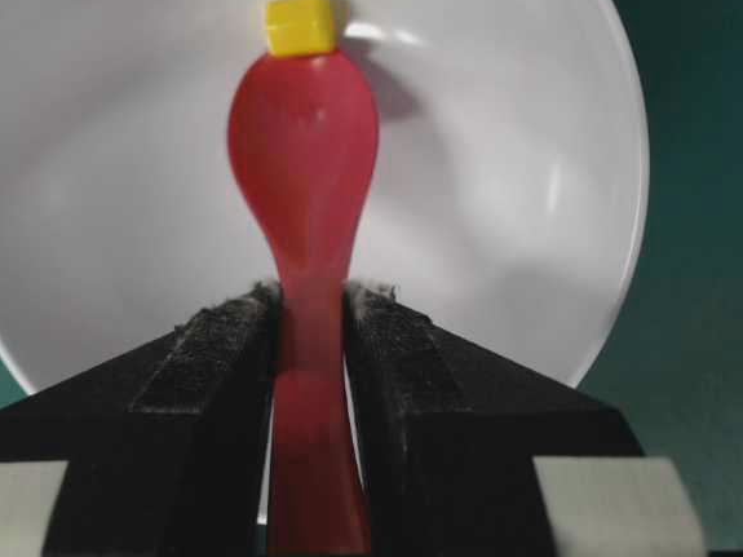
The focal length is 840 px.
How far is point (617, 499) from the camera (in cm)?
7.6
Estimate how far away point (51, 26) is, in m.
0.189
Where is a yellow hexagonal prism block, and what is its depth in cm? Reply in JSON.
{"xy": [300, 25], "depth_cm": 18.9}
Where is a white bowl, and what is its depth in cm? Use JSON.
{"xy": [85, 206], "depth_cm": 21.1}
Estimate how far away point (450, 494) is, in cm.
7.7
